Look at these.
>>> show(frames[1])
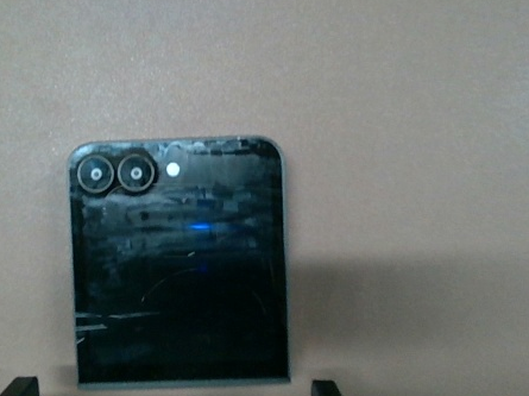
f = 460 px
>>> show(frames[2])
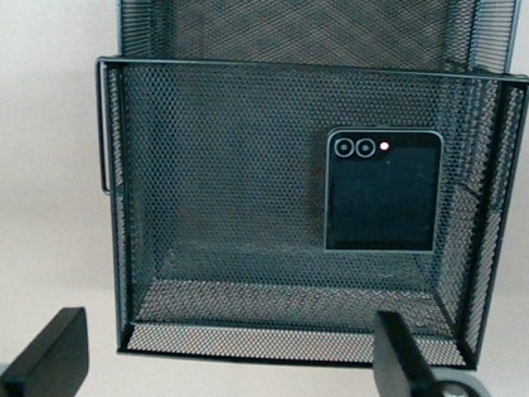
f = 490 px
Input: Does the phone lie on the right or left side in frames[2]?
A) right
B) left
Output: A)
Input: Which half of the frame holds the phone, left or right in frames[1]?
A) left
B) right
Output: A)
